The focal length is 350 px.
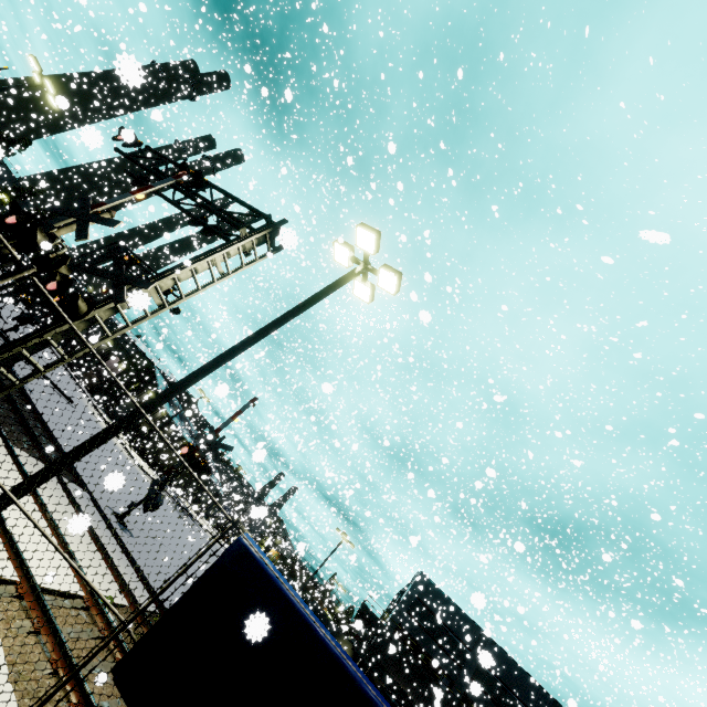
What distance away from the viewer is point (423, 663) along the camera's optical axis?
118 ft

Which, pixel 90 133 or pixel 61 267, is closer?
pixel 90 133

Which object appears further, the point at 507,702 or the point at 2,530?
the point at 507,702

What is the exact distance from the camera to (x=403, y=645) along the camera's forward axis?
3694cm

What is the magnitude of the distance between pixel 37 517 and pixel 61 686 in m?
5.93

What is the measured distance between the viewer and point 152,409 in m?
7.06

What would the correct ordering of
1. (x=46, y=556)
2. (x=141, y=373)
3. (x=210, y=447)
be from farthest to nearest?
1. (x=141, y=373)
2. (x=210, y=447)
3. (x=46, y=556)

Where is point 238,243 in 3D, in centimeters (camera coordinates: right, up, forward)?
(-312, 297, 954)

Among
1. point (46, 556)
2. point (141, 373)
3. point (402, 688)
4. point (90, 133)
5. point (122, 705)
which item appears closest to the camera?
point (90, 133)

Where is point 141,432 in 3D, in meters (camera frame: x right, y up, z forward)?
(-30.28, -11.30, 50.59)

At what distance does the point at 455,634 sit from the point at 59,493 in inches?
1663

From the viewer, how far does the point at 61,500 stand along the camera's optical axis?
10383mm

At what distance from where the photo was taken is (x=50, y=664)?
529 cm

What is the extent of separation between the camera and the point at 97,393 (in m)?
44.8

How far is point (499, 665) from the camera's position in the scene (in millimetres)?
36219

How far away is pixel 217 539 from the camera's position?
501 cm

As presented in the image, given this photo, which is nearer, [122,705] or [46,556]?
[122,705]

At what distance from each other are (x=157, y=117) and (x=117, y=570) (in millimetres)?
11207

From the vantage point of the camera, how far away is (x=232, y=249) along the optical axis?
374 inches

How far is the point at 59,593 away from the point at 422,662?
41.7 meters

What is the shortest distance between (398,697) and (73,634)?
130 ft

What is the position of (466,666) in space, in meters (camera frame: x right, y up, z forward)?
(11.50, -31.81, 35.91)

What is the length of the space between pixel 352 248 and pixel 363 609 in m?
41.9
